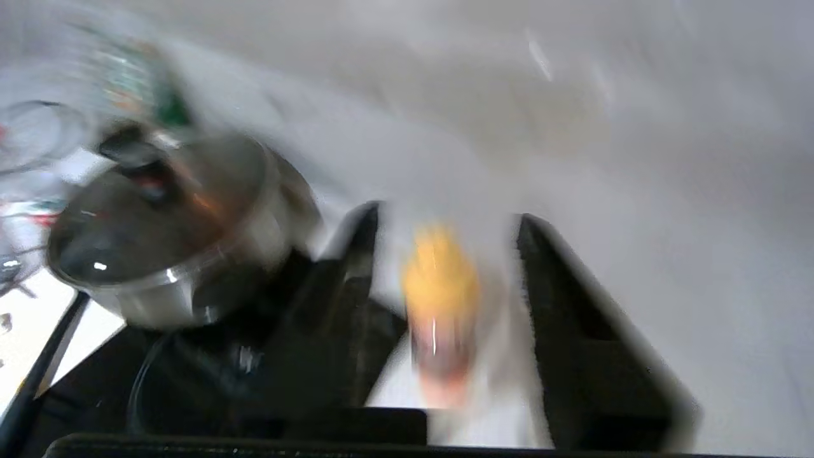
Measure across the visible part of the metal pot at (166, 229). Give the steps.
Actual span ≈ 19.1 cm
Opposite edges: (161, 152), (173, 328)
Apparent span = √((173 - 161)² + (328 - 152)²) = 176 px
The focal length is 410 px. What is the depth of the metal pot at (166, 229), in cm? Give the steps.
Distance = focal length · actual span / apparent span = 410 · 19.1 / 176 = 44.5 cm
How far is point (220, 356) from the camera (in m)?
0.470
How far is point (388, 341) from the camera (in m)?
0.477
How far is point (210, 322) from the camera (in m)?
0.457
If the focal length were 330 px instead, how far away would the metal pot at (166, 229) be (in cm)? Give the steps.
Distance = focal length · actual span / apparent span = 330 · 19.1 / 176 = 35.8 cm
